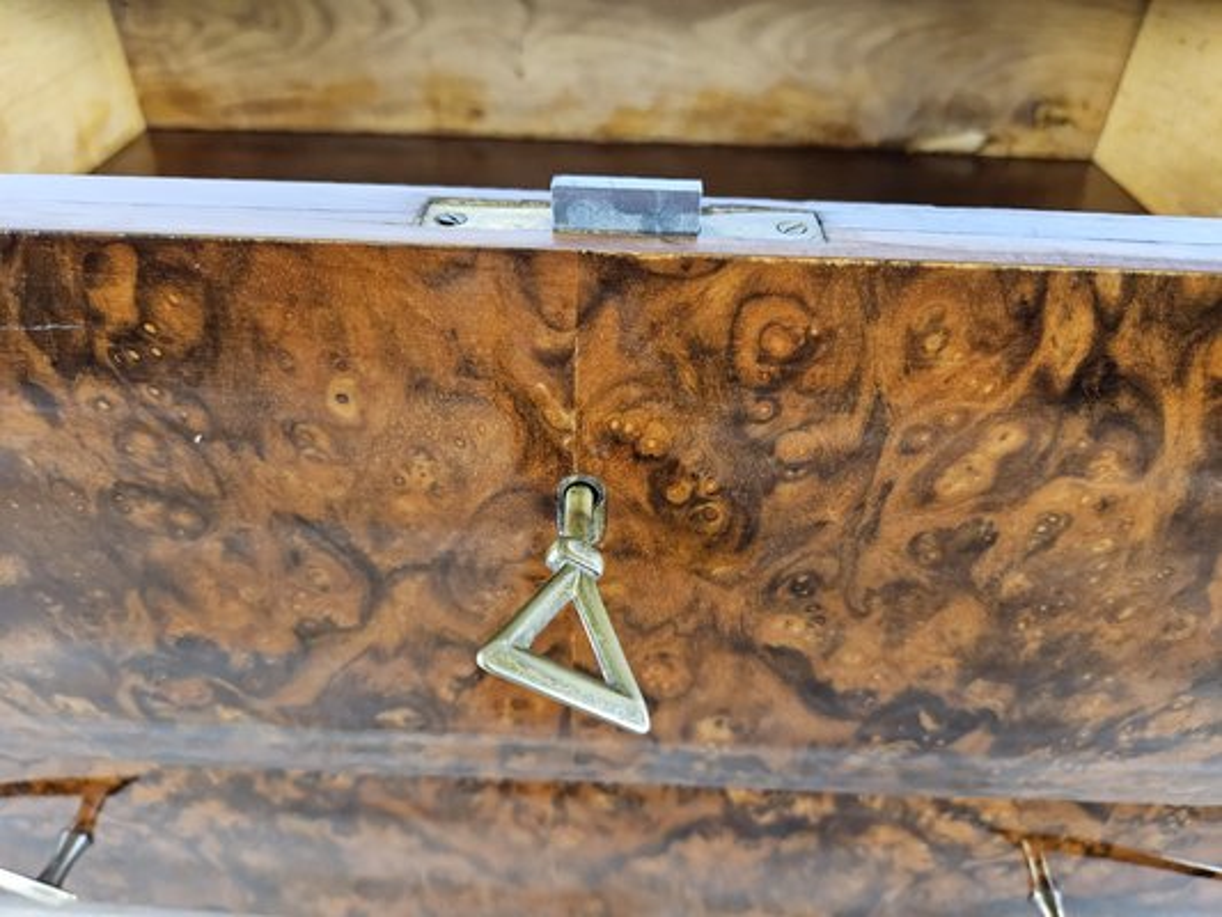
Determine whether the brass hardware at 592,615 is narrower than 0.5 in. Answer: No.
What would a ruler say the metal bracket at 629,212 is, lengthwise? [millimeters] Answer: My estimate is 69 mm.
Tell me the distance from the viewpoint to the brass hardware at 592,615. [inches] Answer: Roughly 10.7 in from the viewpoint.
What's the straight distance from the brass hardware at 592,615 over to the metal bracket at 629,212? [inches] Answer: I'd say 2.9 in.
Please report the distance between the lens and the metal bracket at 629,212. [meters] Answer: The depth is 0.257 m.
